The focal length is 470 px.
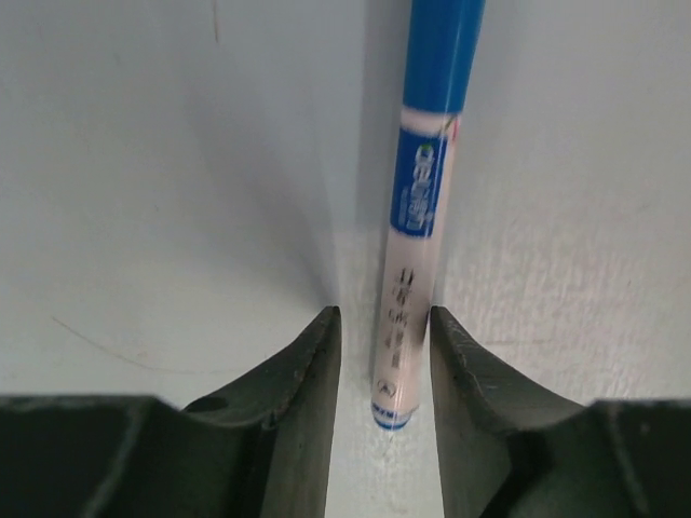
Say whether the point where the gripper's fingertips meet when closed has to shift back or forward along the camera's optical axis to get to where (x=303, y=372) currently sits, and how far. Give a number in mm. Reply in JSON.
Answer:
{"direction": "back", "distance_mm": 55}

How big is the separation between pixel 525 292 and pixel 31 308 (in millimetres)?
159

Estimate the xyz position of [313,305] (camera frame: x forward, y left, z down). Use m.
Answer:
(0.154, 0.010, 0.015)

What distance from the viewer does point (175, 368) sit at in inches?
6.71

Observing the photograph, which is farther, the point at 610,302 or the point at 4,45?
the point at 610,302

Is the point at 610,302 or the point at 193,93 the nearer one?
the point at 193,93

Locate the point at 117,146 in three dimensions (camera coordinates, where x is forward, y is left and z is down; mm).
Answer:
(127, 59, -29)

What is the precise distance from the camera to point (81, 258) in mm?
146

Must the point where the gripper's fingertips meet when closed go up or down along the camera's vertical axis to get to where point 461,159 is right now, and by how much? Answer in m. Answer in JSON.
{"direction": "up", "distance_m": 0.045}

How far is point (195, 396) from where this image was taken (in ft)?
0.585

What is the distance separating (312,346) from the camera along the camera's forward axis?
107mm

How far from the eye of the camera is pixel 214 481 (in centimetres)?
5.2

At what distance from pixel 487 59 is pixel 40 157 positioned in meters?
0.118

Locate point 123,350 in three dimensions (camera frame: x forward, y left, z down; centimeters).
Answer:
(16.6, 7.5, 3.1)

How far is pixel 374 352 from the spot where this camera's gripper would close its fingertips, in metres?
0.022

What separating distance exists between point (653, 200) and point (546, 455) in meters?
0.116

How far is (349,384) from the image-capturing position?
17.4 cm

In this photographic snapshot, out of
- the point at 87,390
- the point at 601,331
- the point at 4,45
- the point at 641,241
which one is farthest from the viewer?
the point at 87,390

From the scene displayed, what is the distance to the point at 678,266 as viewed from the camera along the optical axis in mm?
141

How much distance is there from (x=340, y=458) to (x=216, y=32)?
0.165 meters

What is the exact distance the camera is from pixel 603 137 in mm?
120

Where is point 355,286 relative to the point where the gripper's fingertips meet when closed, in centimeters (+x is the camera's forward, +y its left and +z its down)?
(0.0, 0.9, -0.9)

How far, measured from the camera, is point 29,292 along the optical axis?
153mm

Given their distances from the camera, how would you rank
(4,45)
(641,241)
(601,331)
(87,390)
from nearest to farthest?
(4,45), (641,241), (601,331), (87,390)

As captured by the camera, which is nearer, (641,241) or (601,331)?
(641,241)

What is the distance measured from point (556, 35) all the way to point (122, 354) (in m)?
0.165

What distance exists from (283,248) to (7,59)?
7.9cm
